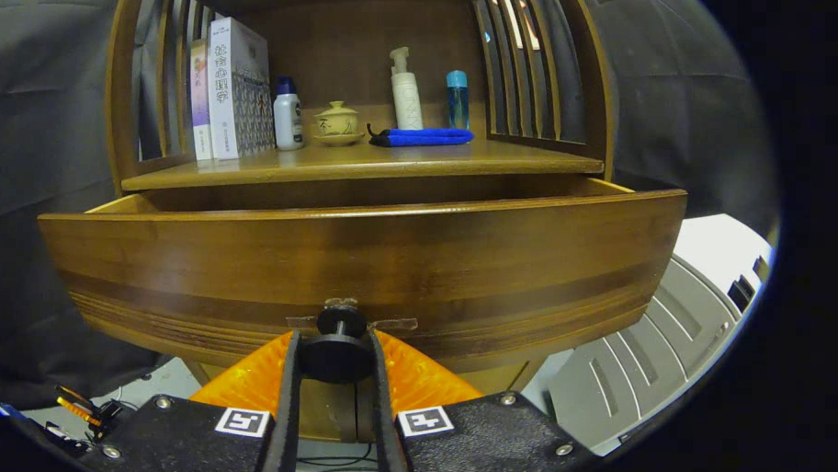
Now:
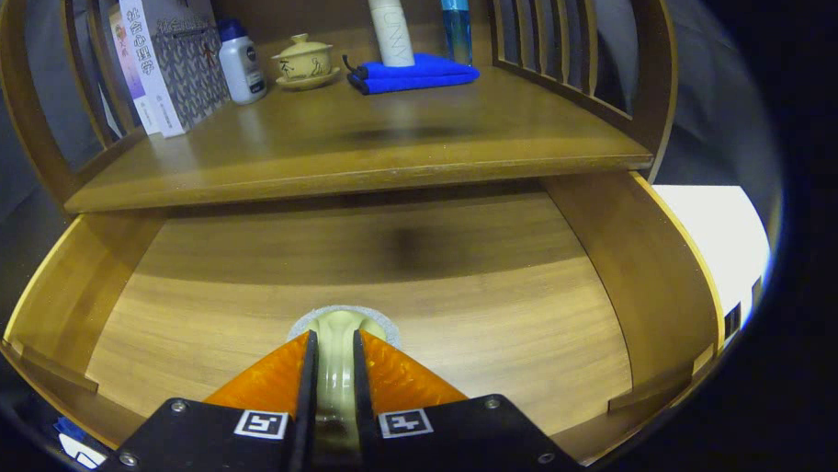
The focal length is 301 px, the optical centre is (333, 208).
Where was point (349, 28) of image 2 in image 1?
[374, 103]
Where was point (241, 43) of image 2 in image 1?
[292, 99]
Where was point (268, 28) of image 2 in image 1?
[311, 97]
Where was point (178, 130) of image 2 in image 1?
[233, 154]
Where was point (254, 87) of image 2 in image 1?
[296, 137]
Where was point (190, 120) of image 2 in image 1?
[243, 150]
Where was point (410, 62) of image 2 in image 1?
[420, 128]
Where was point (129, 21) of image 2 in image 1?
[215, 55]
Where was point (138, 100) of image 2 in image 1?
[198, 128]
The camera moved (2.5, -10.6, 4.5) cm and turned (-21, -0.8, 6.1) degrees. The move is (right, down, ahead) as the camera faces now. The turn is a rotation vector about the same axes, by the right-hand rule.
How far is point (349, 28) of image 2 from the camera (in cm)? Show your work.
Same point in image 1: (374, 103)
Lens distortion: too large to triangulate
Estimated depth ≈ 38.2 cm
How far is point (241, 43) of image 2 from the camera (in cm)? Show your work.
Same point in image 1: (292, 99)
Lens distortion: too large to triangulate
Estimated depth ≈ 30.1 cm
